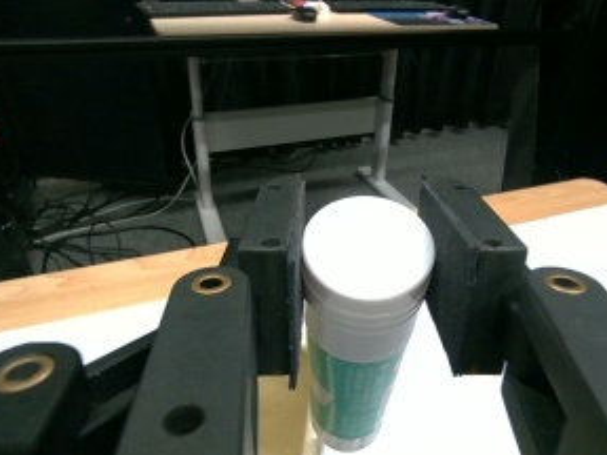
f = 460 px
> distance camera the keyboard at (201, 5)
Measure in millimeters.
Roughly 1367 mm from the viewpoint.
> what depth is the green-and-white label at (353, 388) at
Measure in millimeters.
107 mm or so.
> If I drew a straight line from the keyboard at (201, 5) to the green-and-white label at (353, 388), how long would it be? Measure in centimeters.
Best guess: 146.9 cm.
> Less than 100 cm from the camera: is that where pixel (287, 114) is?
no
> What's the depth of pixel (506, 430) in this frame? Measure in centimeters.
29.0 cm from the camera.
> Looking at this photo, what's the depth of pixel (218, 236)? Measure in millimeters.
It's 1688 mm away.
